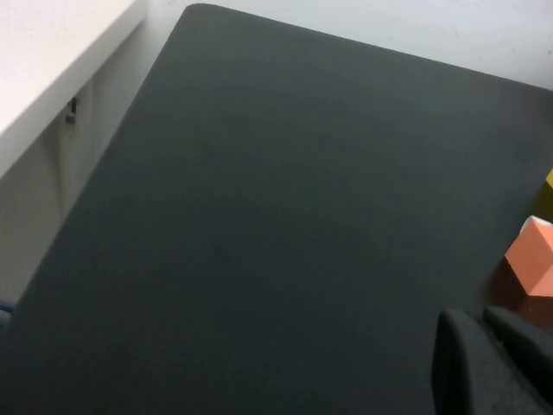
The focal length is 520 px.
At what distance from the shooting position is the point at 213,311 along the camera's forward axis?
10.56 inches

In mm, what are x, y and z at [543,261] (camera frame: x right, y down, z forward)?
(164, 29, 319)

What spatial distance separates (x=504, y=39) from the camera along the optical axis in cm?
63.6

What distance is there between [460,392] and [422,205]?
0.996 ft

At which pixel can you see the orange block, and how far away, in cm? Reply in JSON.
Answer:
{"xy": [533, 254], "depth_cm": 32.9}

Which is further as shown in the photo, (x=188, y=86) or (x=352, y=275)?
(x=188, y=86)

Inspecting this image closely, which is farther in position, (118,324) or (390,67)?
(390,67)

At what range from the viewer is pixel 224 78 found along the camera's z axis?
476 millimetres

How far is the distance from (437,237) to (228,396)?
0.19 metres

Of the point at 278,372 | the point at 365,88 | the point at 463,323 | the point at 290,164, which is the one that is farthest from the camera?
the point at 365,88

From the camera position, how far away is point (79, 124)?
64.7cm

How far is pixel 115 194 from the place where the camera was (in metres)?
0.32

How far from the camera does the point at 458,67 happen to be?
0.63 meters

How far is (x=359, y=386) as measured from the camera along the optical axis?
25.2 cm

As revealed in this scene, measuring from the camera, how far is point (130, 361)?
0.24 metres

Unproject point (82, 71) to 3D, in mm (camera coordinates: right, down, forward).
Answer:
(-186, -140, 512)

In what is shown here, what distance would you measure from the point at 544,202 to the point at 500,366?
0.38m

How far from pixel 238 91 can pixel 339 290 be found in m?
0.23
